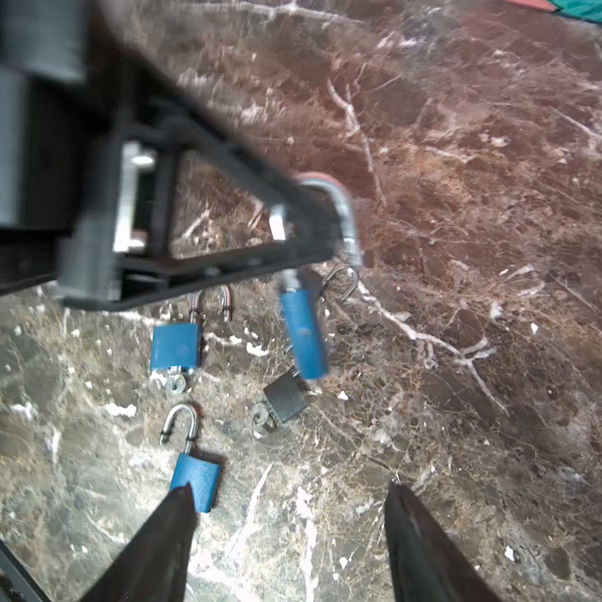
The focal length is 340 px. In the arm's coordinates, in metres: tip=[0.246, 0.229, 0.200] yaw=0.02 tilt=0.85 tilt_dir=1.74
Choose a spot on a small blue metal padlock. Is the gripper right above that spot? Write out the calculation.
Small blue metal padlock: at (195, 471)
Where the gripper would land: (323, 470)
Gap right in the image ≈ -0.101 m
Gap up in the image ≈ 0.000 m
Image right, in the arm's axes = (cos(yaw), sin(yaw)) = (cos(0.02), sin(0.02)) = (1.000, 0.020)
Image up, in the arm's axes = (-sin(yaw), cos(yaw)) = (-0.020, 1.000)
Move = gap right × image right + gap up × image up = -0.101 × (1.000, 0.020) + 0.000 × (-0.020, 1.000) = (-0.101, -0.002) m
New position = tip + move = (0.246, 0.229) + (-0.101, -0.002) = (0.145, 0.227) m
Distance to move = √((-0.101)² + (-0.002)²) = 0.101 m
Lined up (within 0.02 m)? 0.101 ≥ 0.02, so no
